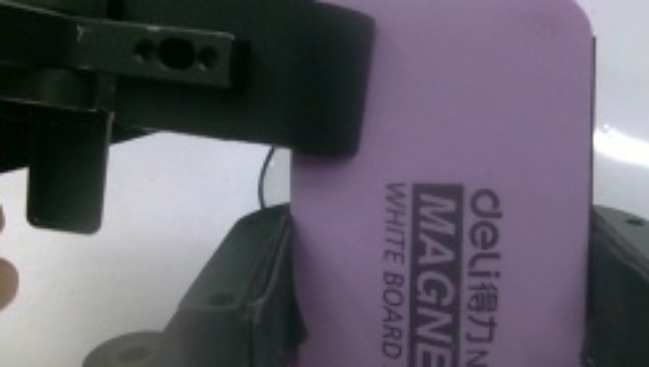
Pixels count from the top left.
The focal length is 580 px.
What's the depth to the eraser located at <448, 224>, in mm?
83
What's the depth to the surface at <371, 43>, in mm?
84
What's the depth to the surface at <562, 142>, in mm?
80
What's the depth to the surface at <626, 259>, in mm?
73
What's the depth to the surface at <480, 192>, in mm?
82
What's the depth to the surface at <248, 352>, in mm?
67
